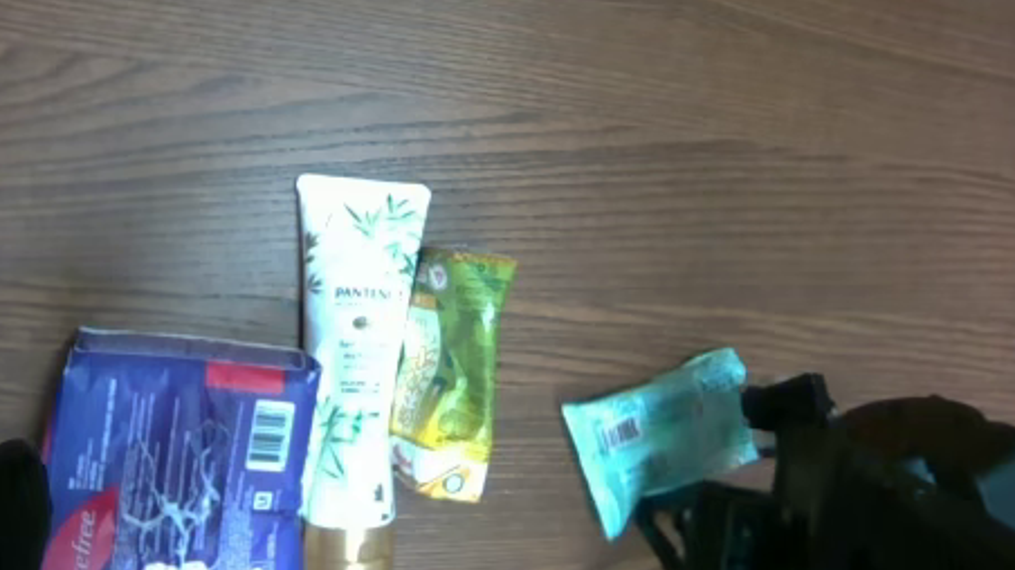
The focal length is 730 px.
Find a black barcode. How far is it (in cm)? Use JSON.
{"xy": [272, 423], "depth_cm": 35.1}
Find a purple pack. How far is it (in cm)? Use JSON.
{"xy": [178, 434], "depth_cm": 33.5}
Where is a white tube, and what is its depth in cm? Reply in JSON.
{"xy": [362, 214], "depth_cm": 41.2}
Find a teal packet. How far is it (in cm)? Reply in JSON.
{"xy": [663, 434], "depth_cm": 47.6}
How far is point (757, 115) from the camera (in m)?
0.524
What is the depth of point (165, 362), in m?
0.340
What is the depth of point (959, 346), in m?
0.567
